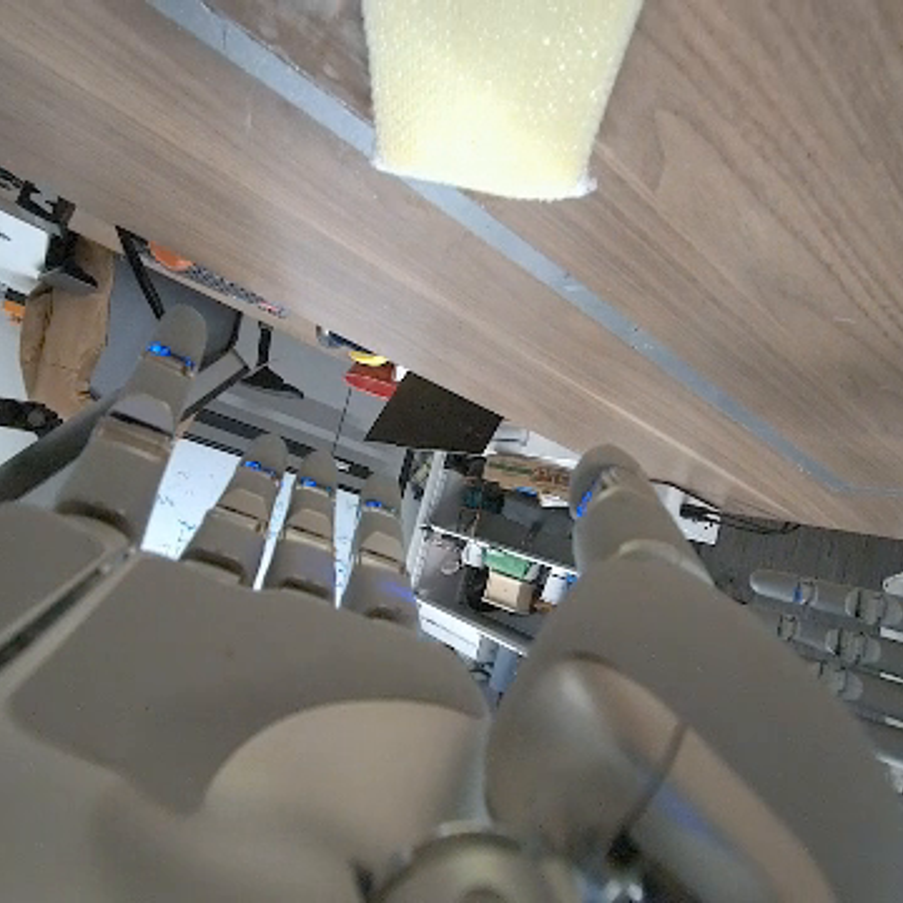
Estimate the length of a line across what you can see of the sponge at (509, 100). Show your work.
Physical size ≈ 7.0 cm
Edge pixels: (374, 100), (605, 100)
Apparent size = 605 - 374 = 231 px
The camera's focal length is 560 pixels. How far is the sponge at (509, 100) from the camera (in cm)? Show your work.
Distance from the camera = focal length · physical size / apparent size = 560 · 7.0 / 231 = 17.0 cm
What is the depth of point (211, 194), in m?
0.320
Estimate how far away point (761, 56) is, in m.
0.149
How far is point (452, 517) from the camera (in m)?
2.529
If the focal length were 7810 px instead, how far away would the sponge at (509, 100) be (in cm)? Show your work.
Distance from the camera = focal length · physical size / apparent size = 7810 · 7.0 / 231 = 236.7 cm
